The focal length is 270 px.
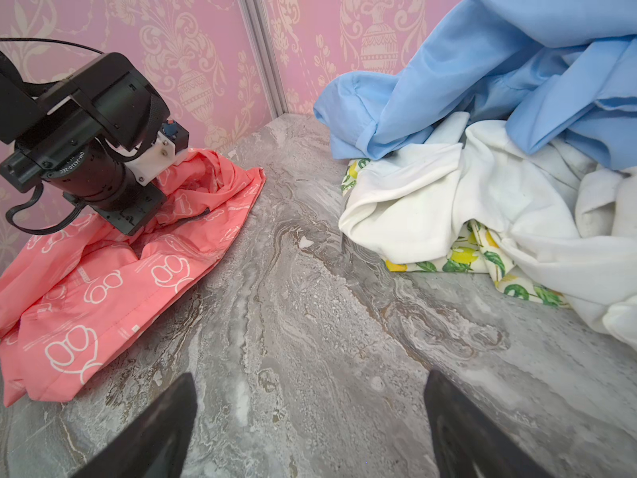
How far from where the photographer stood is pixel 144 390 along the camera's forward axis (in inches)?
9.90

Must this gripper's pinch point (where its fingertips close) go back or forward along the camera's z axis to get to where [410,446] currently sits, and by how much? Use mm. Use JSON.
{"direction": "forward", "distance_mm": 93}

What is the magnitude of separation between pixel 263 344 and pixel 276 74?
66.8 centimetres

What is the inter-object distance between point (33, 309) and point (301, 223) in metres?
0.303

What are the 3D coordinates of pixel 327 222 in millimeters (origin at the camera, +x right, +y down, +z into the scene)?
(12, -21, 365)

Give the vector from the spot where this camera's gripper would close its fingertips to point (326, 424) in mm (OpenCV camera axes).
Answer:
(11, 82, 110)

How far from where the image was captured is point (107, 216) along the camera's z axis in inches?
12.41

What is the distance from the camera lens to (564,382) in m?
0.197

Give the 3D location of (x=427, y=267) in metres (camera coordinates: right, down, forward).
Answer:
(0.107, 0.026, 0.271)

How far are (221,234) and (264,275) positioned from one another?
107 millimetres

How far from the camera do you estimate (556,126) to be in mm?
224

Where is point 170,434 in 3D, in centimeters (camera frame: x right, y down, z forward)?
(-4.4, 5.4, 7.9)

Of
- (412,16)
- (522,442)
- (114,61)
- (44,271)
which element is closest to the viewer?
(522,442)

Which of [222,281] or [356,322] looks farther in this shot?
[222,281]

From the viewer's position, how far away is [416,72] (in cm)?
29.3

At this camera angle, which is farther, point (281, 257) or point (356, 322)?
point (281, 257)

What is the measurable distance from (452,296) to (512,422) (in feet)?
0.313

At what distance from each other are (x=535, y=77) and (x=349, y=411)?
0.347 m

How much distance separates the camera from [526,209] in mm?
243

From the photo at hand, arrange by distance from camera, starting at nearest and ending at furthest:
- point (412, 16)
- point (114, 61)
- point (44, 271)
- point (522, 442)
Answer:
point (522, 442) < point (114, 61) < point (44, 271) < point (412, 16)

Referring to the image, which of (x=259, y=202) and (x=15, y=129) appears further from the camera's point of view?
(x=259, y=202)

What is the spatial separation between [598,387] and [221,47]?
77.5cm

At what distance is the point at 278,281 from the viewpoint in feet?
1.021

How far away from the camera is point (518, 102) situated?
0.308 meters

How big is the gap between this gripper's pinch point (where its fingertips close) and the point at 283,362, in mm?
162

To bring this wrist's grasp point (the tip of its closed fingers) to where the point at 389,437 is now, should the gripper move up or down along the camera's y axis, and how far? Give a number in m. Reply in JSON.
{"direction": "down", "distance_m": 0.082}

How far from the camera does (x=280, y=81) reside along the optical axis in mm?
711
